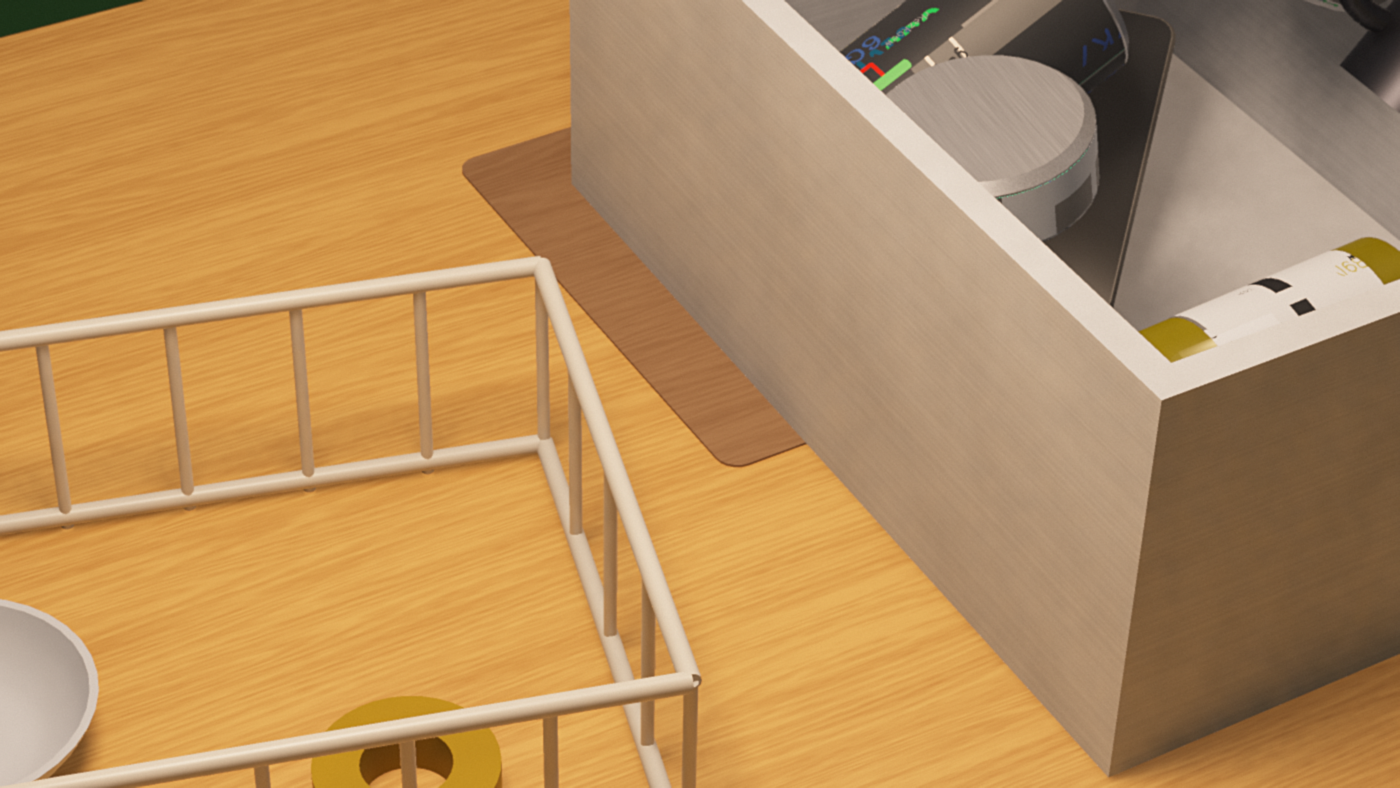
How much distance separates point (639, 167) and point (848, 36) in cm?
13.7

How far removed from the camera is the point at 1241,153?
140.4 cm

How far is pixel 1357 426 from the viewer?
1071 millimetres

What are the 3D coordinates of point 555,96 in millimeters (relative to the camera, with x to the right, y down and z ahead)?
(-65, -133, 1436)

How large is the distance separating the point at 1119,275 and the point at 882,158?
0.211 m

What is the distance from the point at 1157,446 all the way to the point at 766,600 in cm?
21.2

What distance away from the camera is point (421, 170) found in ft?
4.562

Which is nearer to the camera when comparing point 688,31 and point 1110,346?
point 1110,346

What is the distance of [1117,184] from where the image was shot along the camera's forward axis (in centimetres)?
132.5

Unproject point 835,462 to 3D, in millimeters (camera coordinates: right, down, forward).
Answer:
(52, 26, 1234)

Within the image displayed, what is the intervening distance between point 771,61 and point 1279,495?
0.252 m

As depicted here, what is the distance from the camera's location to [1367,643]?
3.777 ft

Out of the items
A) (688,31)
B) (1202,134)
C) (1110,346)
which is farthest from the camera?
(1202,134)

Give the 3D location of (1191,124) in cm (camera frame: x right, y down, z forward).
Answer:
(21.7, -11.9, 142.0)

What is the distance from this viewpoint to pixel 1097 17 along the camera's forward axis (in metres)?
1.252

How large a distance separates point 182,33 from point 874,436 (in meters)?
0.445

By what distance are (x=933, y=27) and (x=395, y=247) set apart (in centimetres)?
25.3

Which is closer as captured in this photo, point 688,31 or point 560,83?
point 688,31

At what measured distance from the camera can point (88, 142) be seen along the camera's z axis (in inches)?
55.21

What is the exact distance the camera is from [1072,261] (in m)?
1.305

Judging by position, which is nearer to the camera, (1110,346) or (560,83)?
(1110,346)

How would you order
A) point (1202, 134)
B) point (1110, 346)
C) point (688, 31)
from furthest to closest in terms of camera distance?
point (1202, 134) > point (688, 31) > point (1110, 346)

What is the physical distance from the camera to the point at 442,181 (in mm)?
1385
